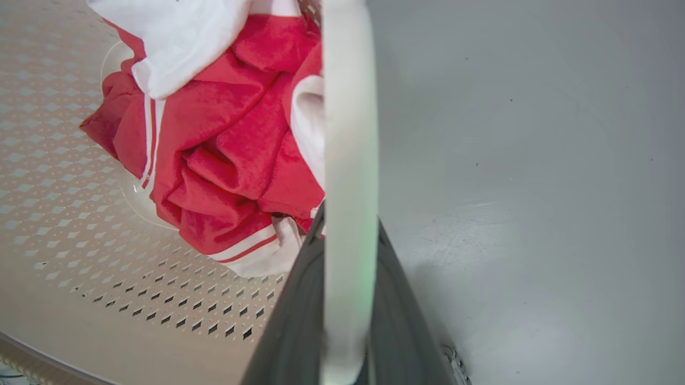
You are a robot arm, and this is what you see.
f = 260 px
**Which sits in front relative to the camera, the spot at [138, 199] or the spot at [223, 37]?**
The spot at [223, 37].

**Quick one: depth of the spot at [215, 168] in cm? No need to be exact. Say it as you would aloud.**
Seventeen centimetres.

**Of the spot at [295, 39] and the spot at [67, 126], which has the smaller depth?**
The spot at [295, 39].

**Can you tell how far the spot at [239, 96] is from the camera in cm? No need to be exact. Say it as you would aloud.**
Seventeen centimetres.

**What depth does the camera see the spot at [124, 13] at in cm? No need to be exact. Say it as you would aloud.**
Seventeen centimetres.

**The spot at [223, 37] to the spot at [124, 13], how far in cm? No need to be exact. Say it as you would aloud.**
Eight centimetres.

